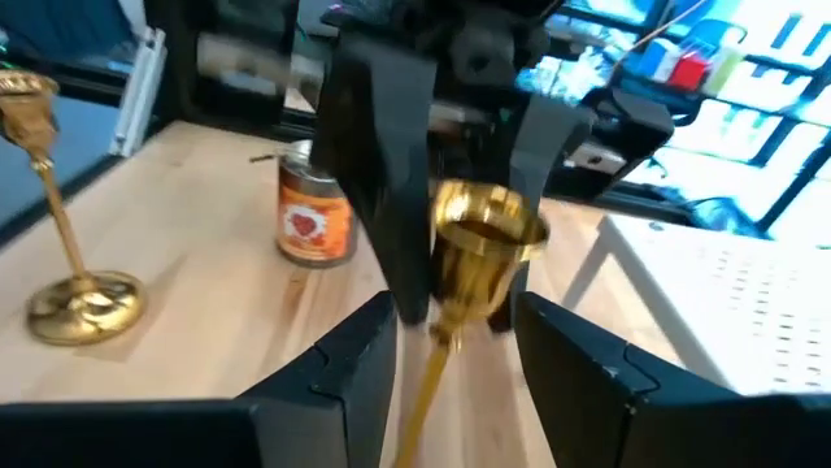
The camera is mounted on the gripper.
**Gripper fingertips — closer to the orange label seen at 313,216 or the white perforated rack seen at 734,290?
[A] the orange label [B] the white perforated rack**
[B]

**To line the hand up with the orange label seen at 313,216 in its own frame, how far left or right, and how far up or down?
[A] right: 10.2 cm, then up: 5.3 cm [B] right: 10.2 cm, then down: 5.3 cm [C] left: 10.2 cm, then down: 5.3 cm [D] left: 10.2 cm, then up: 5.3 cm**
[C]

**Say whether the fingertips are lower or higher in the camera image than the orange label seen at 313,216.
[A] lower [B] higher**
[A]

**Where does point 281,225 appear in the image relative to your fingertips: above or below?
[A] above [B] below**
[A]

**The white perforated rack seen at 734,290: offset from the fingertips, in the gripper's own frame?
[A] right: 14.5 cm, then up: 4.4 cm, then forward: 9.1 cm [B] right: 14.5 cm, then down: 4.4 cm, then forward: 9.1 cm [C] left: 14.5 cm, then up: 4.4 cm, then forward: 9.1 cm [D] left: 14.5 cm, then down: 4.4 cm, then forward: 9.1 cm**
[B]

